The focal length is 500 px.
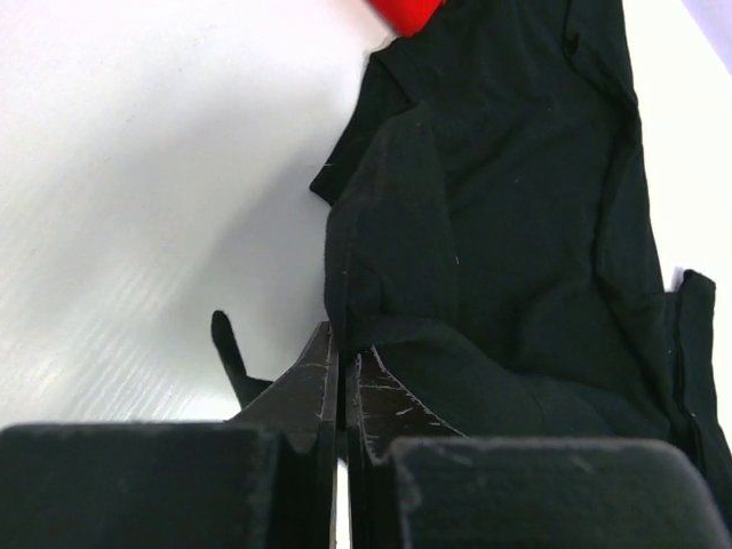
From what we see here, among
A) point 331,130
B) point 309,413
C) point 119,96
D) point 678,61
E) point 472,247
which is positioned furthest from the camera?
point 678,61

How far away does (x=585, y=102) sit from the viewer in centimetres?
44.9

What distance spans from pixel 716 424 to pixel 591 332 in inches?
7.60

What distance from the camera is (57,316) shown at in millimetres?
237

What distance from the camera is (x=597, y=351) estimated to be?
428 mm

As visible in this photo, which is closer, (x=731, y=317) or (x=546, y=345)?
(x=546, y=345)

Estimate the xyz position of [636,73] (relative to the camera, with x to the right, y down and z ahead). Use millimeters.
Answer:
(268, -199, 500)

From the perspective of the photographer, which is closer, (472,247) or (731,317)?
(472,247)

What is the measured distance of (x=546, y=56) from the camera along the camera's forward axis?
0.429m

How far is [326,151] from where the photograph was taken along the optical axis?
0.317 metres

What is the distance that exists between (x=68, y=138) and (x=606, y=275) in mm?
411

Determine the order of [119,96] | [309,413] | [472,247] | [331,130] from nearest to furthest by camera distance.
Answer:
[309,413] → [119,96] → [331,130] → [472,247]

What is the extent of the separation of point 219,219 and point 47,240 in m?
0.087

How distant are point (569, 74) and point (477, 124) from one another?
0.127 m

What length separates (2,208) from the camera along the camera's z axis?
228mm

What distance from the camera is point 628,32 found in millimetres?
499

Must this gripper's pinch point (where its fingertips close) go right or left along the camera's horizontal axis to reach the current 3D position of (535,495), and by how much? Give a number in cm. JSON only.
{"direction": "right", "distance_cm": 1.8}

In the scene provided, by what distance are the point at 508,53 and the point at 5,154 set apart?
361mm

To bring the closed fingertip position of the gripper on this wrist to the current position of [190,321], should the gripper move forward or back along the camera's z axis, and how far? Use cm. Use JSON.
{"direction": "forward", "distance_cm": 12.0}

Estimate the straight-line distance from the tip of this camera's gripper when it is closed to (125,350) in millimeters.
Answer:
158

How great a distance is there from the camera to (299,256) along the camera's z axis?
304 millimetres

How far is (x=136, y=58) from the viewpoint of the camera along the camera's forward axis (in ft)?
0.863

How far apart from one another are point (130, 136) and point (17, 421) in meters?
0.154

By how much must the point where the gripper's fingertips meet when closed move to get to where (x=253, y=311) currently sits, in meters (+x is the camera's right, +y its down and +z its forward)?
(-0.059, 0.002, 0.138)

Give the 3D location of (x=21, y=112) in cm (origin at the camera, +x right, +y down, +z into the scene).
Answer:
(-17.1, -8.0, 23.4)

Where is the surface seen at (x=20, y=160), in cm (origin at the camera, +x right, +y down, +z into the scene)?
(-17.1, -5.6, 23.3)

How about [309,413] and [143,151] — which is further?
[143,151]
